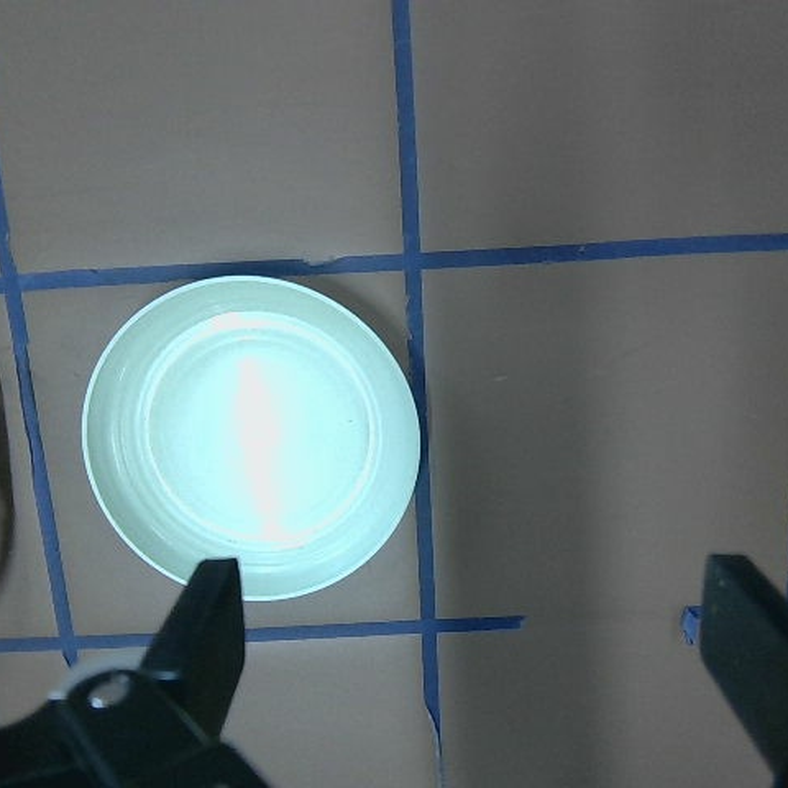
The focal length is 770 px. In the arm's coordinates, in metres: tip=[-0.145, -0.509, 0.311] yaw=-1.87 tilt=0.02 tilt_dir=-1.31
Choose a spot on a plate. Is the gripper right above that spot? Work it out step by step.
Plate: at (250, 434)
Spot straight below the gripper: (435, 356)
Offset right in the picture ≈ -0.114 m
Offset up in the picture ≈ -0.045 m
Picture right, in the arm's axes = (cos(yaw), sin(yaw)) = (cos(-1.87), sin(-1.87)) = (-0.295, -0.956)
Picture up, in the arm's axes = (-sin(yaw), cos(yaw)) = (0.956, -0.295)
Move = offset right × picture right + offset up × picture up = -0.114 × (-0.295, -0.956) + (-0.045) × (0.956, -0.295) = (-0.009, 0.122) m
New position = tip + move = (-0.145, -0.509) + (-0.009, 0.122) = (-0.154, -0.387) m
Length of the move = √((-0.009)² + 0.122²) = 0.122 m
Lined up (within 0.02 m)? 0.122 ≥ 0.02, so no
